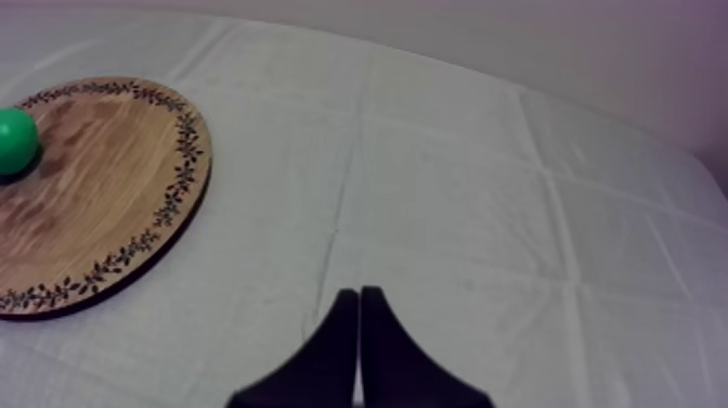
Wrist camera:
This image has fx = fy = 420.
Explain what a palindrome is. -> A palindrome is a word or phrase that reads the same forwards and backwards, such as "level".
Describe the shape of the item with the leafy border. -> Round and flat
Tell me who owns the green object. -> The photo doesn't show who owns it, so I can't tell.
Is point (83, 226) less than 20 inches out from the lens? -> Yes.
What is the distance between the camera and the wooden board at (107, 185)? -> I'd estimate 12.3 inches.
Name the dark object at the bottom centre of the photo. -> The gripper's fingers
